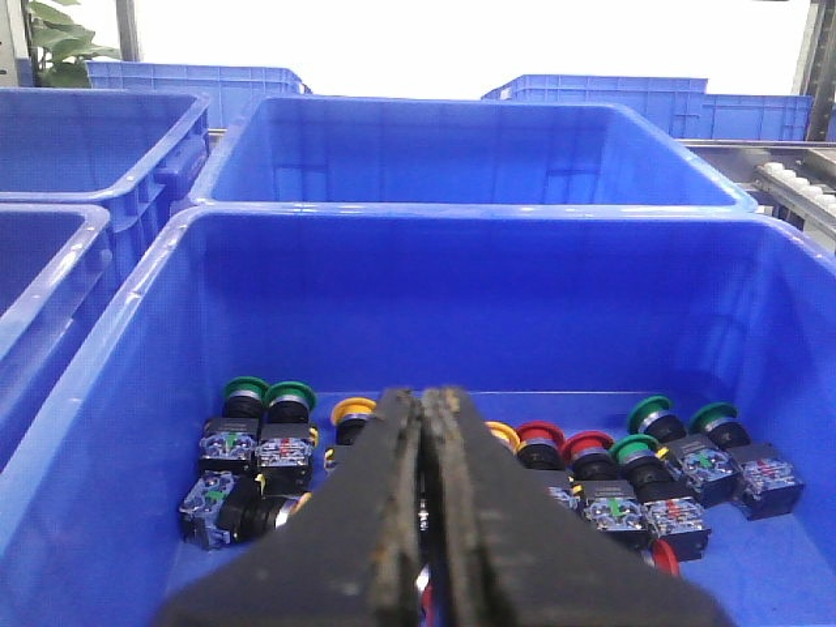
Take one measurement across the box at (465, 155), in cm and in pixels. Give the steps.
Actual size ≈ 42.9 cm
Endpoints: (214, 150), (704, 161)
Apparent size = √((704 − 214)² + (161 − 150)²) = 490 px
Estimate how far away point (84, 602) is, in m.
0.26
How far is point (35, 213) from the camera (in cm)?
42.1
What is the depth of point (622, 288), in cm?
48.5
